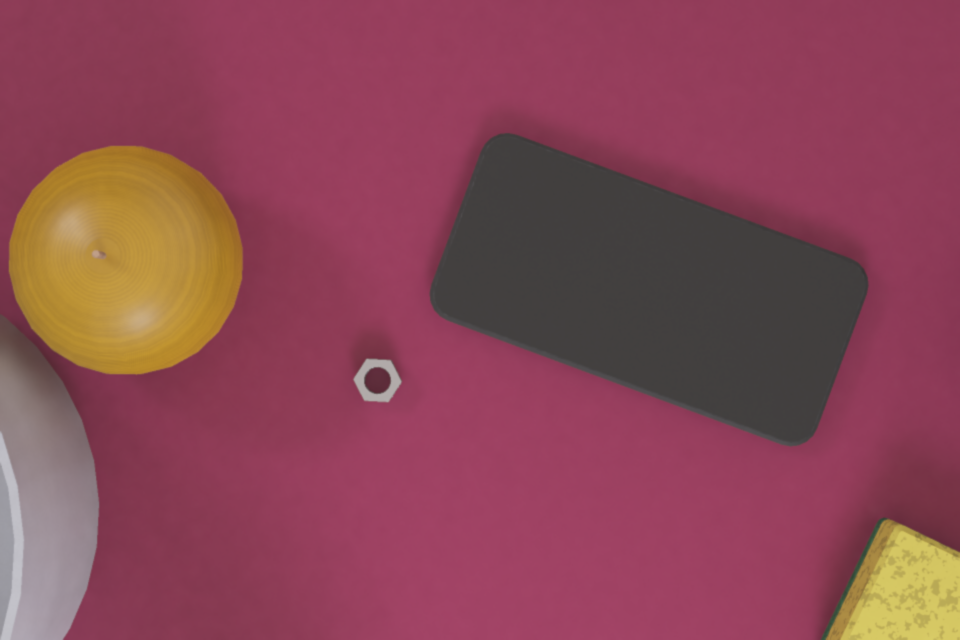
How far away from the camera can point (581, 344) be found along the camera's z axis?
635 mm

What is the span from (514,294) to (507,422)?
0.05 m

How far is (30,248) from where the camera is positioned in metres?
0.57

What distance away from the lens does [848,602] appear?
2.059 ft

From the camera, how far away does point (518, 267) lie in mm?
635

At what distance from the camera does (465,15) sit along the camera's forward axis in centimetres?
64.4

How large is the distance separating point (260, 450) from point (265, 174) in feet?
0.35

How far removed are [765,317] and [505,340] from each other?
10.1 centimetres

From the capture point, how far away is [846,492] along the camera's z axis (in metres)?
0.64

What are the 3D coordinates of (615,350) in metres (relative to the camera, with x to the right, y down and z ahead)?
(0.052, 0.012, 0.635)

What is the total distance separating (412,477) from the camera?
643 mm

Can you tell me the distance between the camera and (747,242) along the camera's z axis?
0.64 meters

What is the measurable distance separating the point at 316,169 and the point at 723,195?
0.525 feet

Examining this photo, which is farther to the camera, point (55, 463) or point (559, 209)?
point (559, 209)

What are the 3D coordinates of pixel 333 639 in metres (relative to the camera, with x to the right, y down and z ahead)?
(-0.057, 0.125, 0.642)

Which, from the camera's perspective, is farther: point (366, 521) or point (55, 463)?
point (366, 521)
